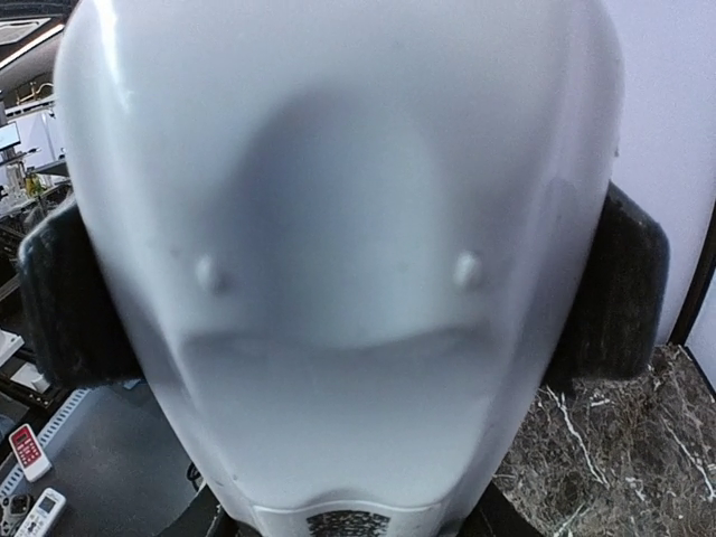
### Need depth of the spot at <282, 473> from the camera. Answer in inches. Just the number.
2.5

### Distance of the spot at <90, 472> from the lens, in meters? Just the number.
0.448

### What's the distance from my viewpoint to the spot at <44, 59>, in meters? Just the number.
2.135

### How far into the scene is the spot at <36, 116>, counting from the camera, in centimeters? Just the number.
223.8

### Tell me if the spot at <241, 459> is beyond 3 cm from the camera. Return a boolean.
true

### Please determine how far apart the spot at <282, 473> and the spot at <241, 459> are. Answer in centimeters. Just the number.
0.8

